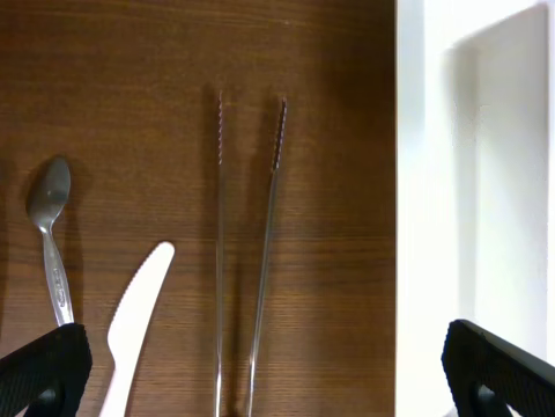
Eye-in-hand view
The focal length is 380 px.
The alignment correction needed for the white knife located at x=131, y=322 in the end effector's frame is 0.09 m to the left and 0.10 m down.
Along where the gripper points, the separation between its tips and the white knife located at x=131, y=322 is 0.11 m.
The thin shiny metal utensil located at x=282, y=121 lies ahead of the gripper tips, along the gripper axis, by 0.18 m.
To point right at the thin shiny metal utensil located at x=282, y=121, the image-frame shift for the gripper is up.
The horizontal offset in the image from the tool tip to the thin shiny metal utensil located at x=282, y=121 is 0.01 m to the right.
